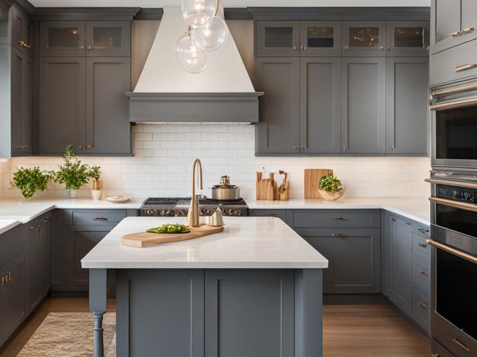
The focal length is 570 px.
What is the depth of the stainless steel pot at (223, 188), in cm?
545.7
